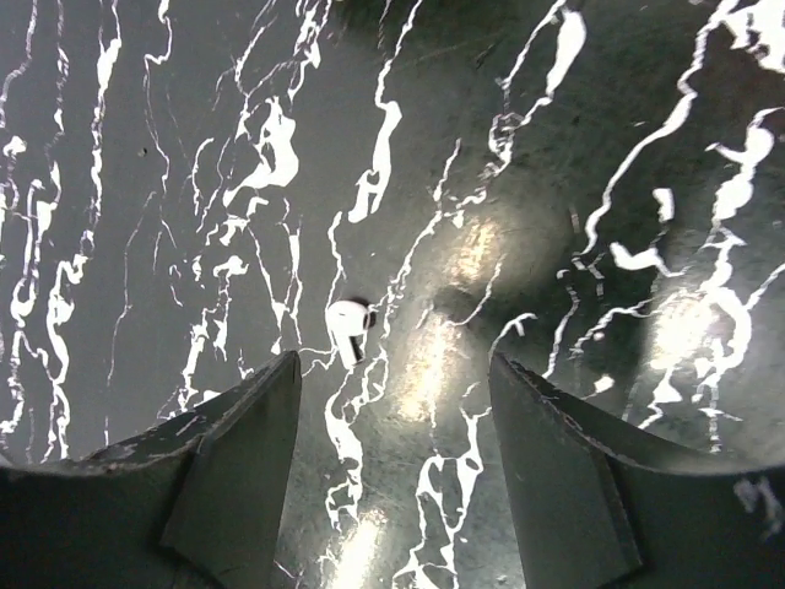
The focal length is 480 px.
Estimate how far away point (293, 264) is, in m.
0.230
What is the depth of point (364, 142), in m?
0.206
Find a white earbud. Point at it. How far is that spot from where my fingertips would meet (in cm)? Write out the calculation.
Where the fingertips would meet: pixel (391, 362), depth ≈ 14.9 cm
White earbud: pixel (347, 318), depth ≈ 22.0 cm
Ahead = object depth − fingertip depth = 22.0 − 14.9 = 7.1 cm
Right of the fingertips ≈ -2.1 cm
Down from the fingertips ≈ -1.1 cm
Distance = √(ahead² + right² + down²) = √(7.1² + (-2.1)² + (-1.1)²) = 7.5 cm
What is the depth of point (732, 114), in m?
0.152
